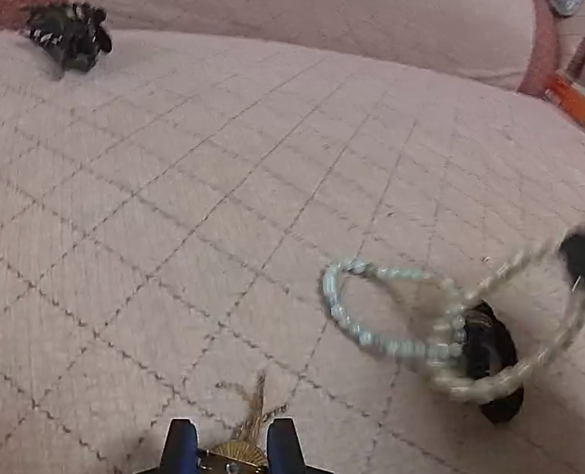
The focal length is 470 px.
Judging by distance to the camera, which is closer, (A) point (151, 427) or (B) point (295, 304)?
(A) point (151, 427)

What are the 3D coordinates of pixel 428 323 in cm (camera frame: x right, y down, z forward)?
(6.3, 3.8, 20.7)

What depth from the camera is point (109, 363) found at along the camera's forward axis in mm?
144

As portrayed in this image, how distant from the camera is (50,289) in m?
0.158

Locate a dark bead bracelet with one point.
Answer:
(490, 349)

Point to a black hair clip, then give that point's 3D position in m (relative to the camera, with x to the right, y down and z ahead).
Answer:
(69, 31), at (-0.151, -0.153, 0.286)

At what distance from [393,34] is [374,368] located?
480mm

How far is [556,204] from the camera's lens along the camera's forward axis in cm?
36.4

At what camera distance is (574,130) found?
600 millimetres

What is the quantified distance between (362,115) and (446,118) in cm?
11.1

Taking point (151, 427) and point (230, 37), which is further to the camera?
point (230, 37)

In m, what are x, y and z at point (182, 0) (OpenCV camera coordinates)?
(-0.103, -0.248, 0.432)

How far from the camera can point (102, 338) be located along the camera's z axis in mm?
151

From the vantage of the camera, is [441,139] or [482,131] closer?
[441,139]

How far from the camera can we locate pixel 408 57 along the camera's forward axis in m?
0.565

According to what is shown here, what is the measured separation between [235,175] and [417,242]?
104 millimetres

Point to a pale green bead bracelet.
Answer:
(360, 306)

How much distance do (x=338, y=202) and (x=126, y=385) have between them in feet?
0.505

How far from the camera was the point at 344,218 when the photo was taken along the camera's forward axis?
0.247 metres

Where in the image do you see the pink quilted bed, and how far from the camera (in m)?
(53,230), 0.181 m

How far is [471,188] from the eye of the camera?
32.4cm
